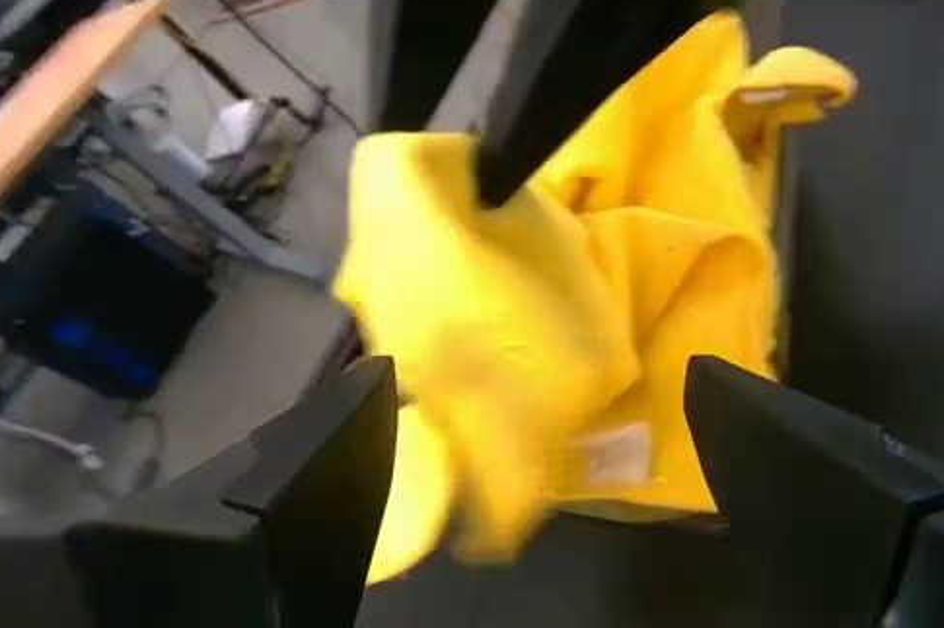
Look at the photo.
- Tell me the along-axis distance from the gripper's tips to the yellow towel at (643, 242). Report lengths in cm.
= 9.2
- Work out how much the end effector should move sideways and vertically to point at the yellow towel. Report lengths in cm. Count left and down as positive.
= [-3.8, -0.1]
